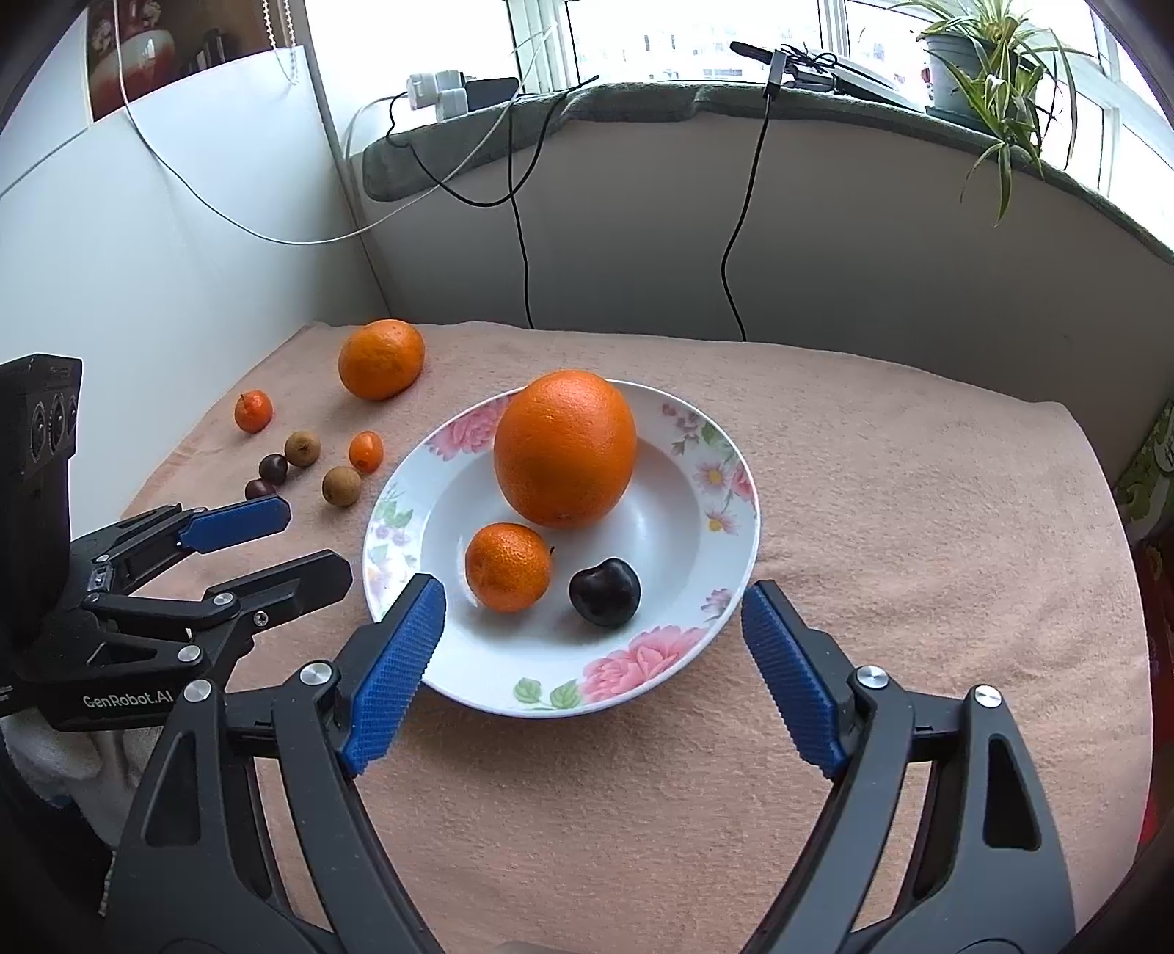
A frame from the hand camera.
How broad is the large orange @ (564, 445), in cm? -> The large orange @ (564, 445): about 6.1 centimeters.
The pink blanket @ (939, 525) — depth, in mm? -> I'd estimate 183 millimeters.
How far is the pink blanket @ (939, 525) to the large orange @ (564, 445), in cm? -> It comes to 19.7 centimeters.
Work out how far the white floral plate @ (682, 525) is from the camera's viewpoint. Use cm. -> 19.8 centimeters or so.
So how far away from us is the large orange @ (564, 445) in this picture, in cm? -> It's roughly 17.8 centimeters from the lens.
